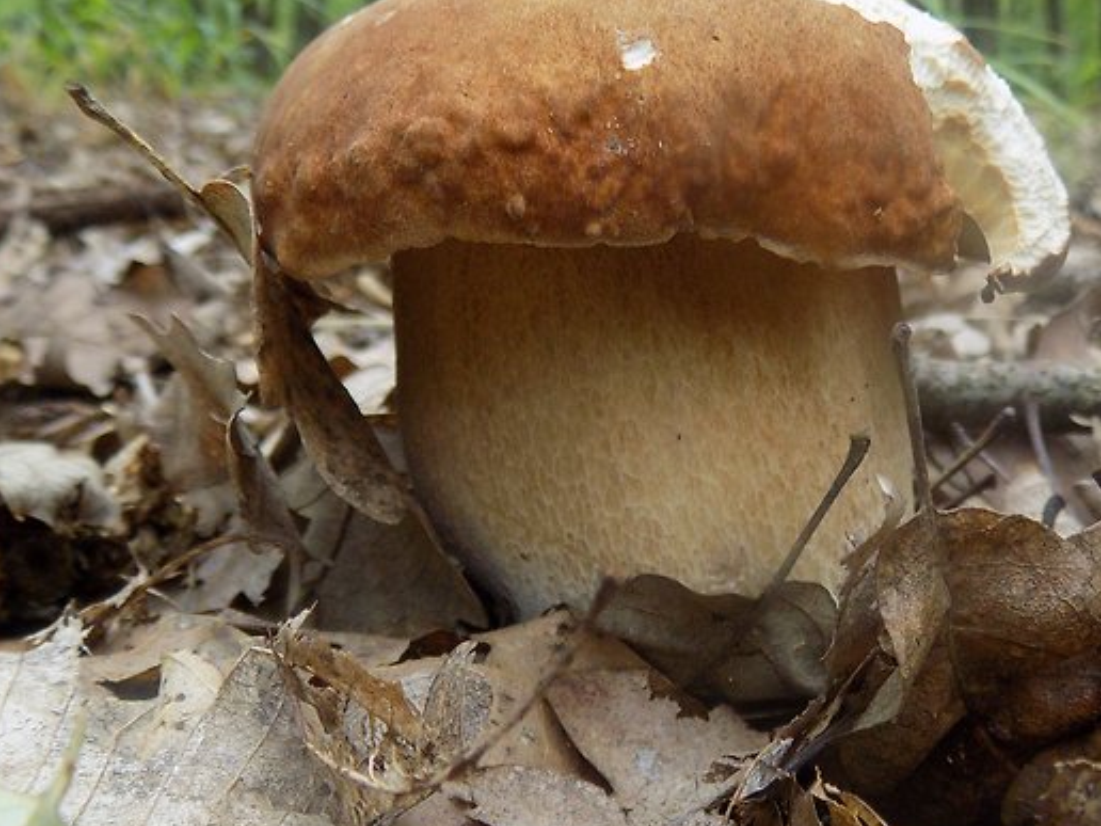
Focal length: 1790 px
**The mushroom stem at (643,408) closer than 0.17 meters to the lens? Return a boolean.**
False

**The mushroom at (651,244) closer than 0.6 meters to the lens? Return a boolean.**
True

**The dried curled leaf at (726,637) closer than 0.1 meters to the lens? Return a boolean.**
False

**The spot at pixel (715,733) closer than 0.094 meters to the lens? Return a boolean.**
False

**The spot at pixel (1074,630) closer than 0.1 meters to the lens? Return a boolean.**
False

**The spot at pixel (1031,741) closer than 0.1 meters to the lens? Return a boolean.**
False

